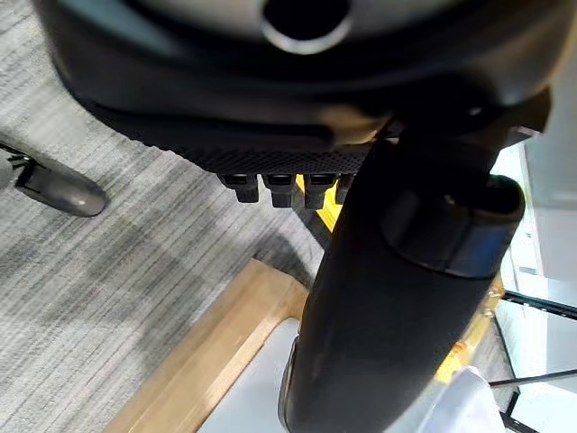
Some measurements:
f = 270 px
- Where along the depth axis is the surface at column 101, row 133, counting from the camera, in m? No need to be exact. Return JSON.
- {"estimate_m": 0.45}
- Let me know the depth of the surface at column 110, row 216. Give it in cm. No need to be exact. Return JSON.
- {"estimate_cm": 48}
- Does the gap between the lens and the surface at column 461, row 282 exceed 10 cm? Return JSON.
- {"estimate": false}
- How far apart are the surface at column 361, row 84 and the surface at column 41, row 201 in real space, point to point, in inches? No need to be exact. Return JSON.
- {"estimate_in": 22}
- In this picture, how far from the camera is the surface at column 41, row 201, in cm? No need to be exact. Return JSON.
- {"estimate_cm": 43}
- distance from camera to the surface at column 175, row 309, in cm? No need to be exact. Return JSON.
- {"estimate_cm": 56}
